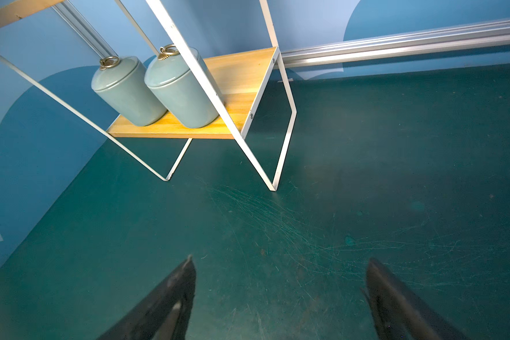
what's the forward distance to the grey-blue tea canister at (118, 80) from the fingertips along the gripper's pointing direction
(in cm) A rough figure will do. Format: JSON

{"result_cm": 24}

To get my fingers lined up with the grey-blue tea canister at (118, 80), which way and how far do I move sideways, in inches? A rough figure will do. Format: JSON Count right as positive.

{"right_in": -9}

